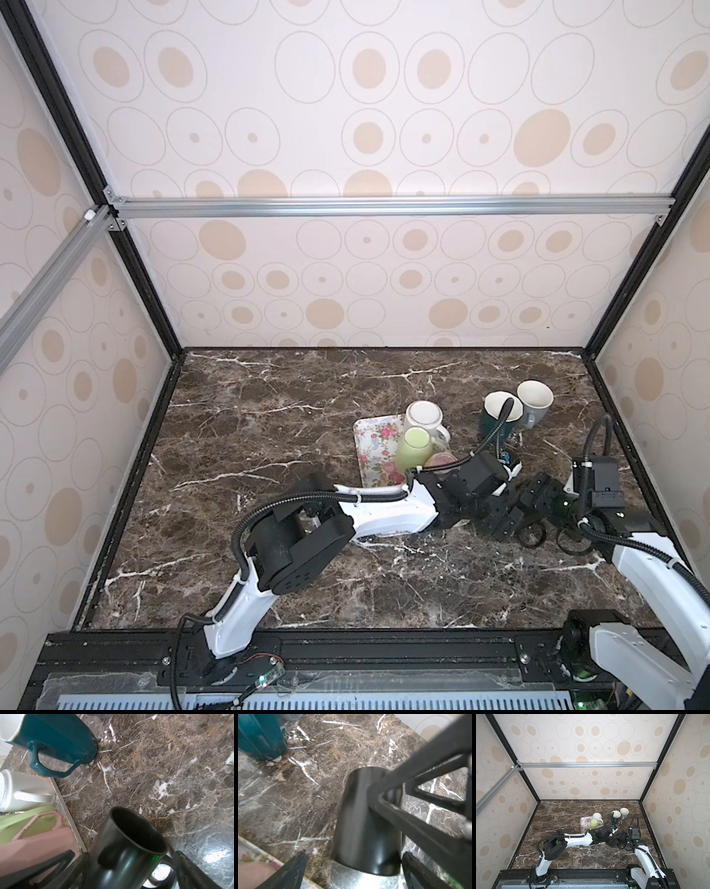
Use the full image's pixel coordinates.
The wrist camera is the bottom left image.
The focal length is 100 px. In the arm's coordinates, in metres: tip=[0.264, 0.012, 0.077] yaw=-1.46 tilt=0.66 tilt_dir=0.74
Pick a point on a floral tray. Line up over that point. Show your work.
Floral tray: pixel (64, 811)
Spot straight below the gripper: (132, 856)
Offset right in the picture ≈ -0.191 m
Offset up in the picture ≈ 0.034 m
Picture right, in the arm's axes = (cos(yaw), sin(yaw)) = (cos(-1.46), sin(-1.46)) = (0.111, -0.994)
Picture up, in the arm's axes = (-sin(yaw), cos(yaw)) = (0.994, 0.111)
Move = offset right · picture right + offset up · picture up = -0.191 · (0.111, -0.994) + 0.034 · (0.994, 0.111) = (0.013, 0.194) m
Goal = tip + move = (0.264, 0.012) + (0.013, 0.194) = (0.277, 0.206) m
Length of the move = √(0.013² + 0.194²) = 0.194 m
Lined up before moving (within 0.02 m)? 0.194 ≥ 0.02, so no
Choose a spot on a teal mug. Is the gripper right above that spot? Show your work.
Teal mug: pixel (56, 737)
Spot straight below the gripper: (132, 856)
Offset right in the picture ≈ -0.105 m
Offset up in the picture ≈ 0.130 m
Picture right, in the arm's axes = (cos(yaw), sin(yaw)) = (cos(-1.46), sin(-1.46)) = (0.111, -0.994)
Picture up, in the arm's axes = (-sin(yaw), cos(yaw)) = (0.994, 0.111)
Move = offset right · picture right + offset up · picture up = -0.105 · (0.111, -0.994) + 0.130 · (0.994, 0.111) = (0.118, 0.119) m
Goal = tip + move = (0.264, 0.012) + (0.118, 0.119) = (0.382, 0.131) m
Length of the move = √(0.118² + 0.119²) = 0.168 m
Lined up (within 0.02 m)? 0.168 ≥ 0.02, so no
